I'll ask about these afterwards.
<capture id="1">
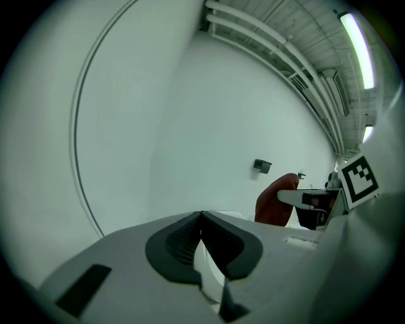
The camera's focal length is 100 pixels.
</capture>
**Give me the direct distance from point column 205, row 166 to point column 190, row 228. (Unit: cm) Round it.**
80

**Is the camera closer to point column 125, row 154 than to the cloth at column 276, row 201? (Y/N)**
N.

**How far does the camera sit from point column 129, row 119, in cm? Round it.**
32

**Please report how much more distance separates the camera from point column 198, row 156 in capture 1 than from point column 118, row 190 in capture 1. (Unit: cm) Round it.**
52

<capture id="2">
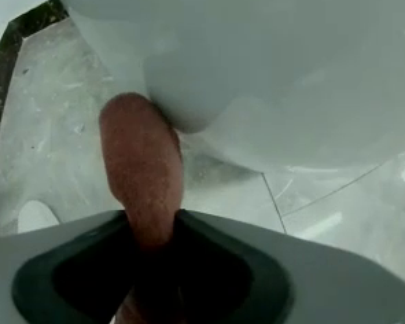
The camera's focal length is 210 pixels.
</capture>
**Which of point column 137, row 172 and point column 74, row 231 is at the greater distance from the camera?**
point column 137, row 172

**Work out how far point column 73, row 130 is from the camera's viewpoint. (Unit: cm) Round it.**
40

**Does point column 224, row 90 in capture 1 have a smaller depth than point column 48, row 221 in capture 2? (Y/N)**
N.

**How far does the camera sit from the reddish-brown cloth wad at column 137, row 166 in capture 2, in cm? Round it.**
10

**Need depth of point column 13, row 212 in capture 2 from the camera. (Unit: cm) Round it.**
35

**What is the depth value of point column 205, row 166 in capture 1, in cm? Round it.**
88

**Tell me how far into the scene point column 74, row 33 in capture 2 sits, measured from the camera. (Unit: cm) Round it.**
49

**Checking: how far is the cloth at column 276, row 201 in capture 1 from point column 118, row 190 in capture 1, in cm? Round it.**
55

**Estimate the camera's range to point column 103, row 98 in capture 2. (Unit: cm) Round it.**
41

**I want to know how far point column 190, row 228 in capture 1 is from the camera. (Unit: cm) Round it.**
8

